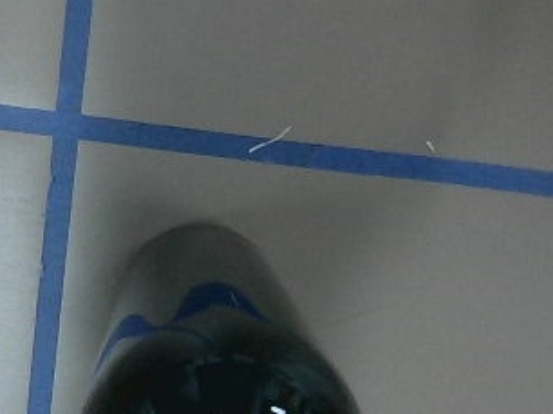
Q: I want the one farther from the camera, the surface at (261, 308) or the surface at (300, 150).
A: the surface at (300, 150)
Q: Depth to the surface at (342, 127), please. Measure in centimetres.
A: 33.8cm
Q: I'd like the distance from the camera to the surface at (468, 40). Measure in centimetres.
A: 33.8cm
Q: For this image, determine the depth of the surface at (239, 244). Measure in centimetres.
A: 33.2cm
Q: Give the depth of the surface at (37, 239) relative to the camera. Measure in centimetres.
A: 33.0cm
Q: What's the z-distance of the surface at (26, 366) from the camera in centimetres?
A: 33.8cm
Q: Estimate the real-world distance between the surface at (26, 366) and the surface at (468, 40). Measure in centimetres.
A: 22.1cm
